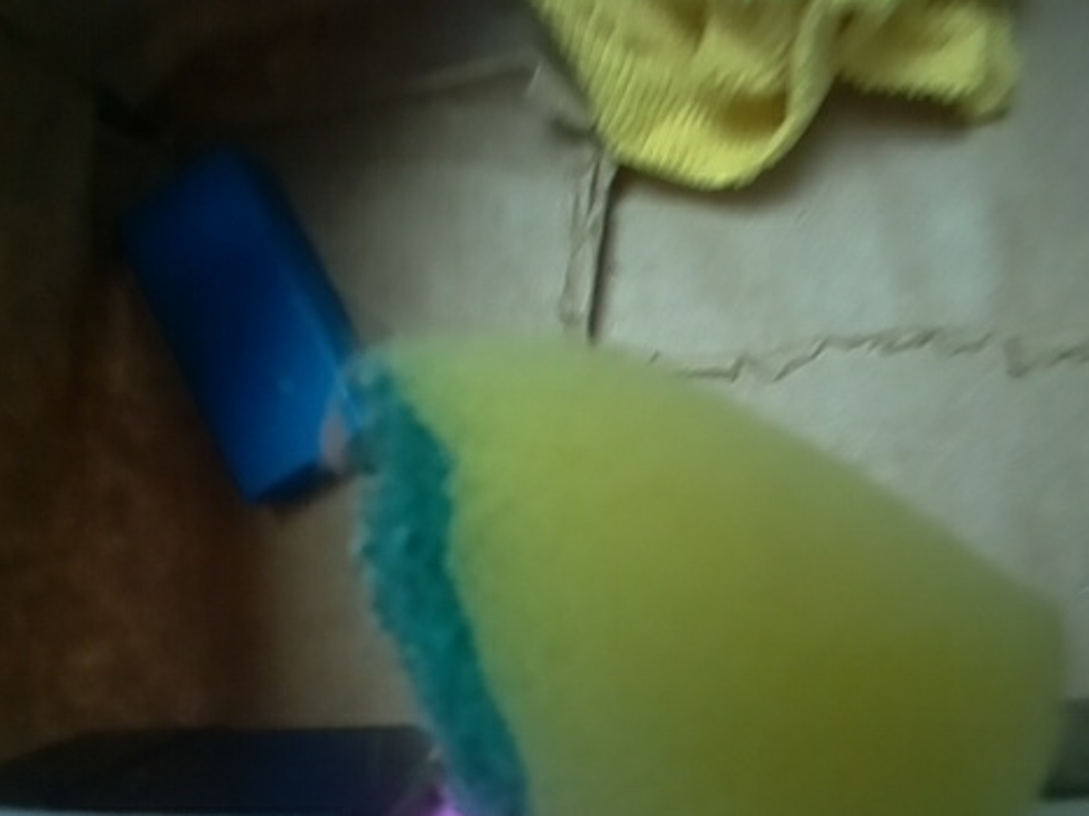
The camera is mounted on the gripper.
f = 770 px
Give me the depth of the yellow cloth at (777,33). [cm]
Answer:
~11.7 cm
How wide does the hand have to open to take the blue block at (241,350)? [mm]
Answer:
~33 mm
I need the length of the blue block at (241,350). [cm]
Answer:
~6.6 cm
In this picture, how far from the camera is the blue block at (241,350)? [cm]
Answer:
~14.3 cm
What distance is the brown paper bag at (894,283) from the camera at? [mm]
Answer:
~142 mm
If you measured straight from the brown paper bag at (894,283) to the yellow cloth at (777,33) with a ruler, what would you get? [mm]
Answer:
~49 mm
